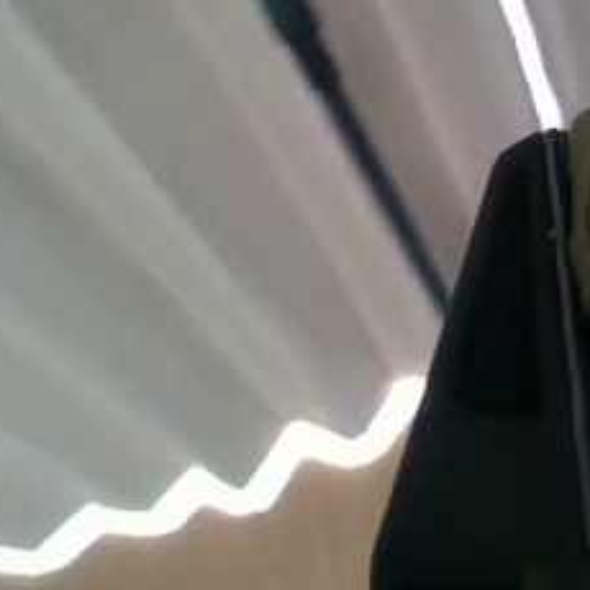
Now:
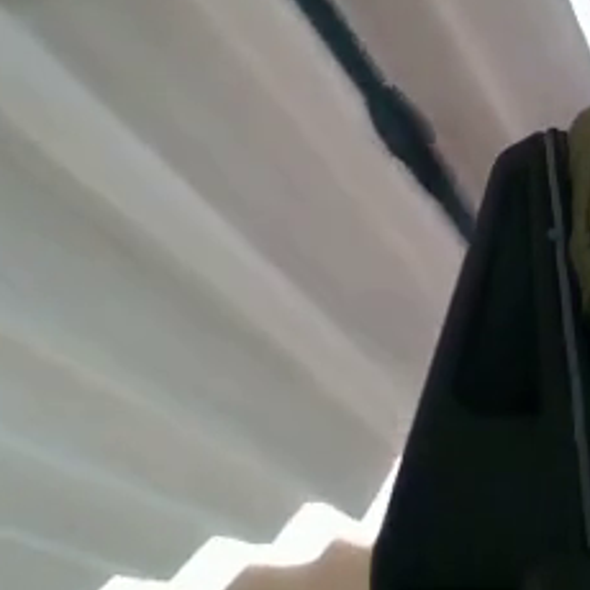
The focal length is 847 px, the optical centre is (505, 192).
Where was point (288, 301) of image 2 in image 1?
[172, 229]
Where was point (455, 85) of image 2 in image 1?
[361, 19]
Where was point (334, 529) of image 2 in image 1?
[208, 497]
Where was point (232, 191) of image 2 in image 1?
[120, 97]
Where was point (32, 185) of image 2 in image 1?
out of view
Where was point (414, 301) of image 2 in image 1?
[305, 248]
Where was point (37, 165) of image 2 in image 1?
out of view
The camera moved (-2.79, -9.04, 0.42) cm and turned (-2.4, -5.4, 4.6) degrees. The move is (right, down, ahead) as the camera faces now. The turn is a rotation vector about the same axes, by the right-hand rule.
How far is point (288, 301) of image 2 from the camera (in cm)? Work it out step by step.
In image 1: (172, 229)
Lens distortion: small
Without the rotation = (172, 229) rotated by (2.4, 5.4, -4.6) degrees = (264, 215)
Disparity in y = 215 − 301 = -86 px
Pixels from centre = 215 − 192 = 23 px
Depth = (focal length × move down − pixels from centre × move ahead) / disparity = (847 × (-9.04) − 23 × 0.42) / (-86) = (-7656.88 − 9.66) / (-86) = -7666.54 / (-86) = 89.1 cm
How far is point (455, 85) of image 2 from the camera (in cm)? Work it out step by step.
In image 1: (361, 19)
Lens distortion: small
Without the rotation = (361, 19) rotated by (2.4, 5.4, -4.6) degrees = (426, -7)
Disparity in y = -7 − 85 = -92 px
Pixels from centre = -7 − 192 = -199 px
Depth = (focal length × move down − pixels from centre × move ahead) / disparity = (847 × (-9.04) − (-199) × 0.42) / (-92) = (-7656.88 − (-83.58)) / (-92) = -7573.3 / (-92) = 82.3 cm
